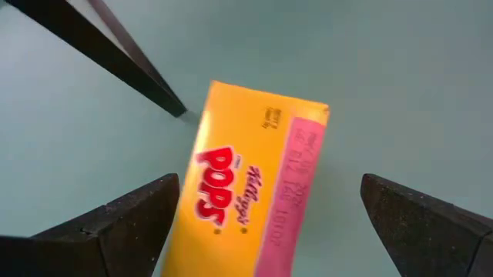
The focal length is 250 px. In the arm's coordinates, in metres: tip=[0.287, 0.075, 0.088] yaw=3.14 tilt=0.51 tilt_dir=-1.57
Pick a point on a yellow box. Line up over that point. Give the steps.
Yellow box: at (249, 179)
Spot straight below the gripper: (271, 185)
Offset right in the image ≈ -0.010 m
Offset up in the image ≈ 0.002 m
Image right, in the arm's axes = (cos(yaw), sin(yaw)) = (cos(3.14), sin(3.14)) = (-1.000, 0.002)
Image up, in the arm's axes = (-sin(yaw), cos(yaw)) = (-0.002, -1.000)
Move = offset right · image right + offset up · image up = -0.010 · (-1.000, 0.002) + 0.002 · (-0.002, -1.000) = (0.010, -0.002) m
Target = tip + move = (0.287, 0.075) + (0.010, -0.002) = (0.297, 0.073) m
Length of the move = √(0.010² + (-0.002)²) = 0.010 m
Lined up before the move (within 0.02 m)? 0.010 < 0.02, so yes
